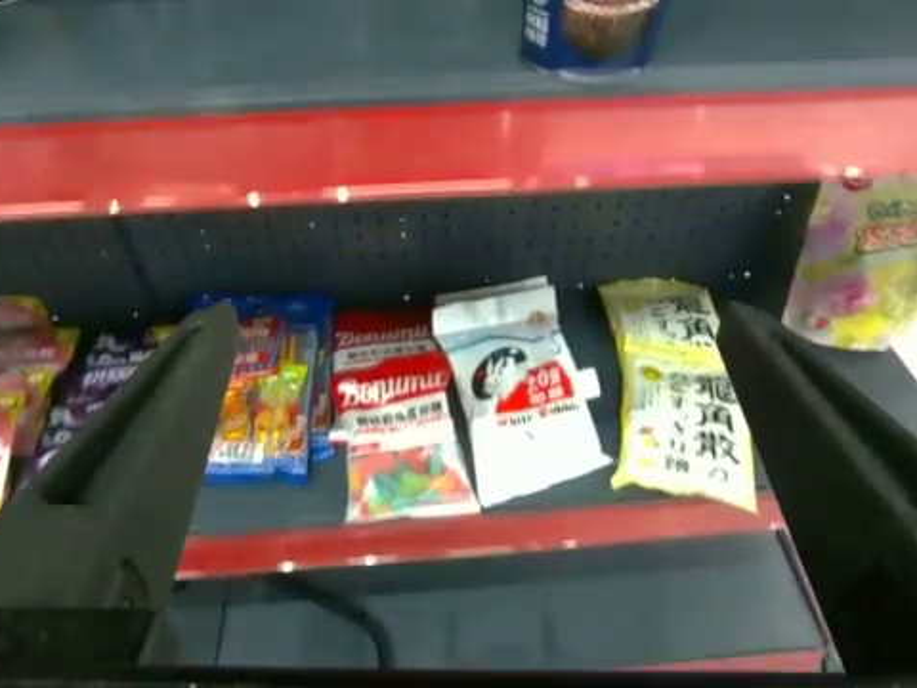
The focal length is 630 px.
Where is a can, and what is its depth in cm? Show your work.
Location: (589, 37)
Edges: (522, 39), (656, 39)
Apparent size = 656 - 522 = 134 px
Physical size: about 6.0 cm
Distance from the camera = focal length * physical size / apparent size = 630 * 6.0 / 134 = 28.2 cm
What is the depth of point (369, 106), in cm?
28.3
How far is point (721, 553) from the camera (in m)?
0.967
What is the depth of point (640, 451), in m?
0.614
